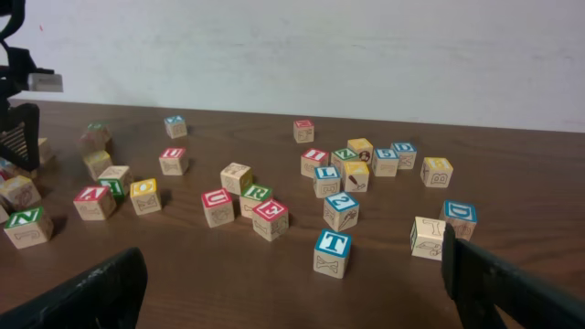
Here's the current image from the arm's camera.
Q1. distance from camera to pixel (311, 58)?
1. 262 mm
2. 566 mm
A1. 2

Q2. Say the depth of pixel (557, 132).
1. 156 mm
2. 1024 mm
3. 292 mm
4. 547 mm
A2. 4

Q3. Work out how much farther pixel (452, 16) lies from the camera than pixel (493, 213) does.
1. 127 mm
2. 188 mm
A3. 1

